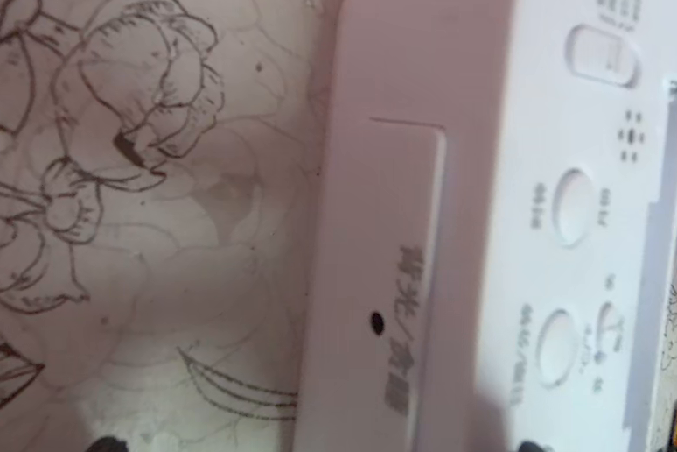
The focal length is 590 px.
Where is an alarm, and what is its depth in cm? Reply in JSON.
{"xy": [507, 217], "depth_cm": 9.0}
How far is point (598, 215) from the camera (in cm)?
10.6
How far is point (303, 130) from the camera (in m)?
0.12
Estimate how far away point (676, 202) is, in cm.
12.7
